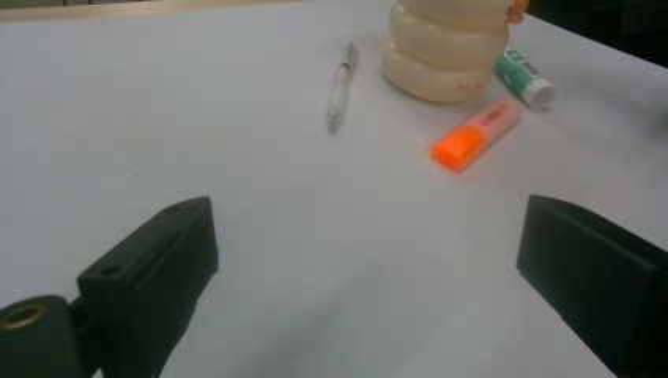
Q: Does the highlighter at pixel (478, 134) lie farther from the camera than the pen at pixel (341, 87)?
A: No
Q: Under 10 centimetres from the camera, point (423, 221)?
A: No
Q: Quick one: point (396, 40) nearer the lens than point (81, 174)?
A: No
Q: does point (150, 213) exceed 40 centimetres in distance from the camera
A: No
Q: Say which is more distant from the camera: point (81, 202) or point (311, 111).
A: Point (311, 111)
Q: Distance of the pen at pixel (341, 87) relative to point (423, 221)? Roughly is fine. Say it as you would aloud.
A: Fifteen centimetres
